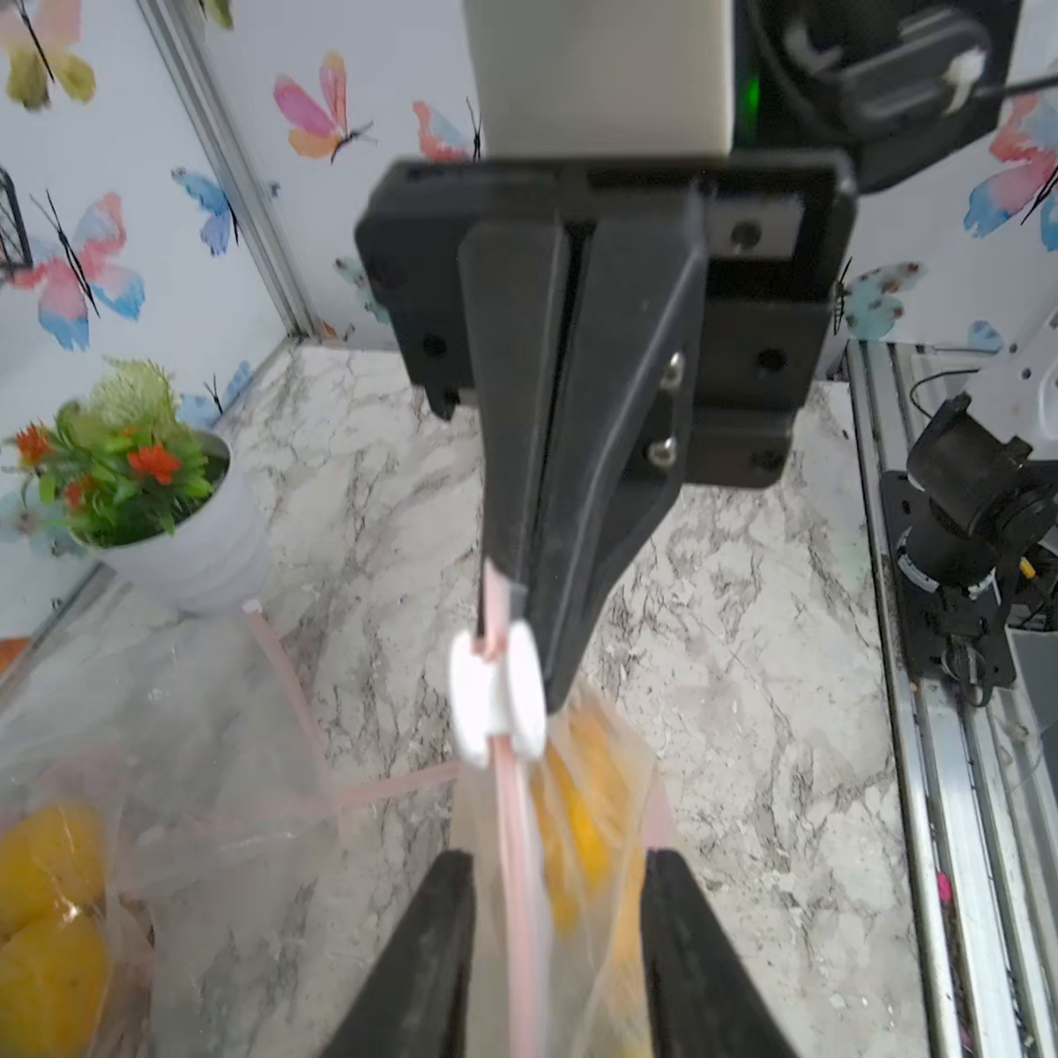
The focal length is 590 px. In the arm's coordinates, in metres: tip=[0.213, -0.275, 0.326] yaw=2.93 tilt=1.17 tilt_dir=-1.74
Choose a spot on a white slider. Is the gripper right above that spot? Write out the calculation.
White slider: pixel (497, 696)
Spot straight below the gripper: (599, 1016)
Error right in the image ≈ -0.004 m
Error up in the image ≈ 0.015 m
Image right, in the arm's axes = (cos(yaw), sin(yaw)) = (cos(2.93), sin(2.93)) = (-0.978, 0.210)
Image up, in the arm's axes = (-sin(yaw), cos(yaw)) = (-0.210, -0.978)
Move = error right · image right + error up · image up = -0.004 · (-0.978, 0.210) + 0.015 · (-0.210, -0.978) = (0.001, -0.016) m
New position = tip + move = (0.213, -0.275) + (0.001, -0.016) = (0.214, -0.291) m
Distance to move = √(0.001² + (-0.016)²) = 0.016 m
Lined up (within 0.02 m)? 0.016 < 0.02, so yes
